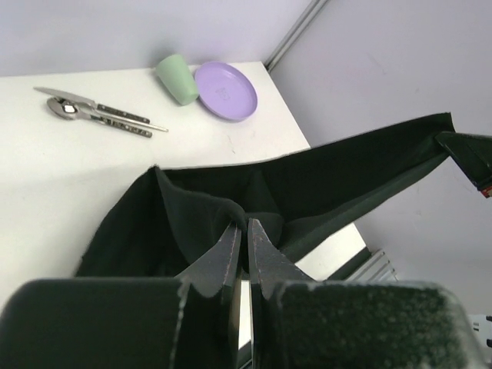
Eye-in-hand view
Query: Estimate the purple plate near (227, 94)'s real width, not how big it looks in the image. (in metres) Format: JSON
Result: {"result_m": 0.194}
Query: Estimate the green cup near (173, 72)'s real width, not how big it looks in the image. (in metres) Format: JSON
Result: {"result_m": 0.070}
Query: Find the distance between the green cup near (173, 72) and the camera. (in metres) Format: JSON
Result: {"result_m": 0.740}
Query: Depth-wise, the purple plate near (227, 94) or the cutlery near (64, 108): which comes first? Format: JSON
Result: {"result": "cutlery"}
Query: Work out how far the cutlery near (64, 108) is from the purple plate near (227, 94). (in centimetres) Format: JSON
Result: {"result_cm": 43.5}
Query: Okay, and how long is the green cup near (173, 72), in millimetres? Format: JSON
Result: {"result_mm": 119}
